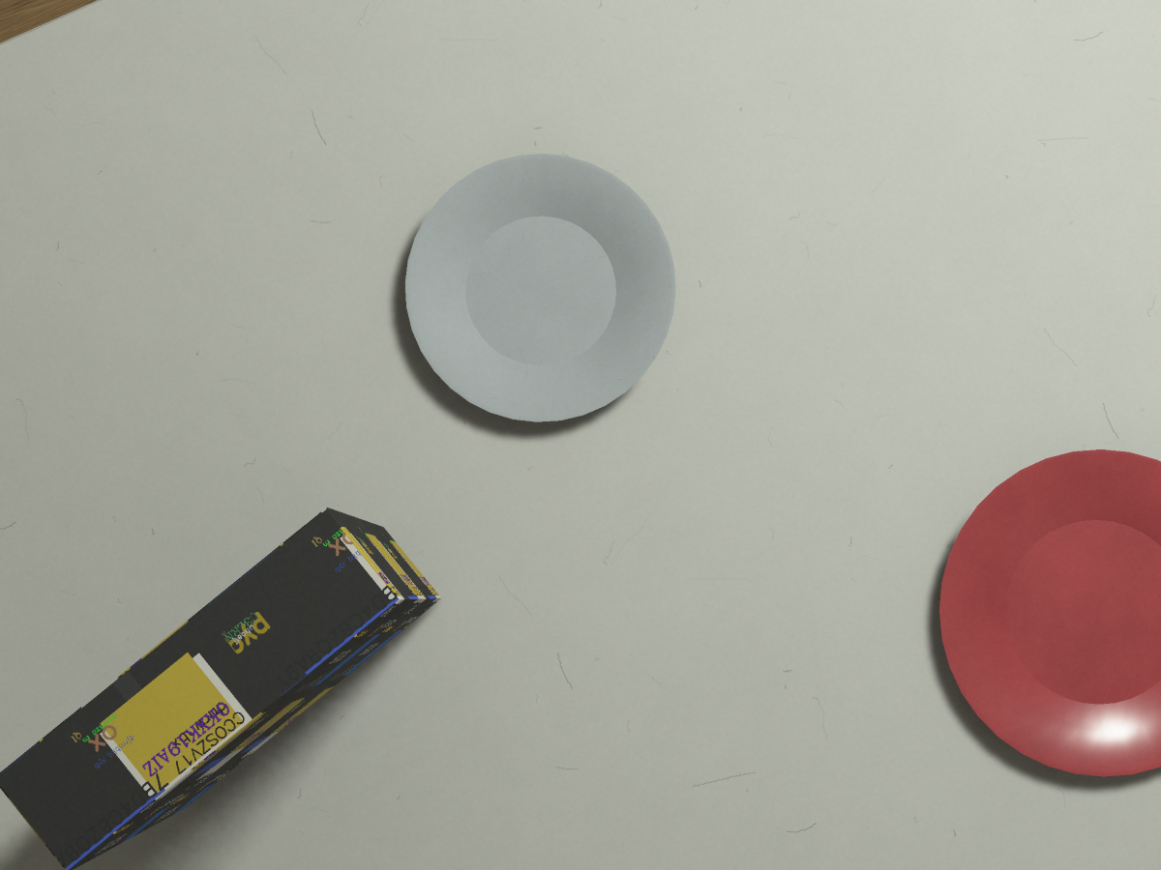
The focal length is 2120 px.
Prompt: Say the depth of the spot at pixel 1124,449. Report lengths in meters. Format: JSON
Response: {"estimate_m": 1.28}

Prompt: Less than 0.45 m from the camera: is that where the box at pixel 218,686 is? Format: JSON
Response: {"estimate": false}

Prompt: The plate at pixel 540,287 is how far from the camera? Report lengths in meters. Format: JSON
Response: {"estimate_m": 1.28}

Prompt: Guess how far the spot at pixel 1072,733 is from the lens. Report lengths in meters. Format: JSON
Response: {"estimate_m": 1.25}

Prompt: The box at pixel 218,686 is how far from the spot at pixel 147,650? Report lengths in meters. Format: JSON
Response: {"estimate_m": 0.31}

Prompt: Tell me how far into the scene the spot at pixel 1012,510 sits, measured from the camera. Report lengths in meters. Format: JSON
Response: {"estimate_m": 1.26}

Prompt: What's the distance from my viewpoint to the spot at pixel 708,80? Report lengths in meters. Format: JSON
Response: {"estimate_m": 1.29}

